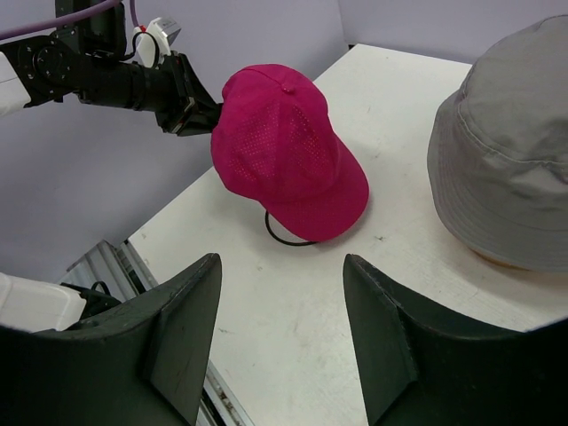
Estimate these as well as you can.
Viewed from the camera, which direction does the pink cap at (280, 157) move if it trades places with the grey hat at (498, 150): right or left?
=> Right
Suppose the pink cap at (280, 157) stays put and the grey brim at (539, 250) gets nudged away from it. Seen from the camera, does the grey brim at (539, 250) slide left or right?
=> Right
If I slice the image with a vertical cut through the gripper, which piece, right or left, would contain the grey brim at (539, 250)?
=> Right
